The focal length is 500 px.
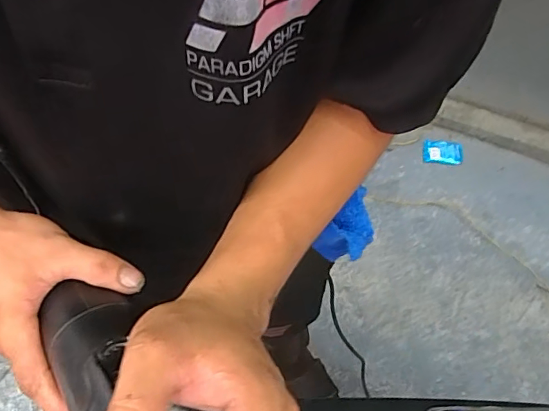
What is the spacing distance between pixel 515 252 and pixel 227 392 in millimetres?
1277

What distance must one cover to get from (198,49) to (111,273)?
164 millimetres

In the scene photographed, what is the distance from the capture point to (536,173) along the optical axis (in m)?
1.431

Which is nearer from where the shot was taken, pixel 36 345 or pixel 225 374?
pixel 225 374

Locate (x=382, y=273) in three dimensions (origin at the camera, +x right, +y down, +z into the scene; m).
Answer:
(0.276, 0.174, 1.279)

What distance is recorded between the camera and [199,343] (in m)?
0.228

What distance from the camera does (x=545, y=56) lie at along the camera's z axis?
135.7 cm

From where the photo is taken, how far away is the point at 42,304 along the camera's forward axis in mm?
320

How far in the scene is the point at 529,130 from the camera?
1.441m

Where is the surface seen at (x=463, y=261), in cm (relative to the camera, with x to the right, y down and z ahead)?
(49.6, 14.6, 131.2)

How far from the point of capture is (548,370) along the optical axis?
1153mm

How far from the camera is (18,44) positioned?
219 mm

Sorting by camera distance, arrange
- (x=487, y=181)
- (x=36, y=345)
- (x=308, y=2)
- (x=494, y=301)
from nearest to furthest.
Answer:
(x=308, y=2) < (x=36, y=345) < (x=494, y=301) < (x=487, y=181)

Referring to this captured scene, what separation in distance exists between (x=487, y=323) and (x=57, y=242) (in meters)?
1.159

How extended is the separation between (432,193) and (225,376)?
1296 mm

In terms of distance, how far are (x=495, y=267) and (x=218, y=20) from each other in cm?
125.3

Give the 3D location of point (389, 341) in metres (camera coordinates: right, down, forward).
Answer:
(0.275, 0.327, 1.195)

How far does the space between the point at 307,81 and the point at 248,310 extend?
0.132 meters

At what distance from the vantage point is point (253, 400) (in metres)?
0.213

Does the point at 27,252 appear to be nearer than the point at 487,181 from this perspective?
Yes

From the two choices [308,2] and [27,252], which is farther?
[27,252]

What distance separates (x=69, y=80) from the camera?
9.48 inches

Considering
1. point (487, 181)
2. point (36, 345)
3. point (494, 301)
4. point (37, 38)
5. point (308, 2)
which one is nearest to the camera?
point (37, 38)
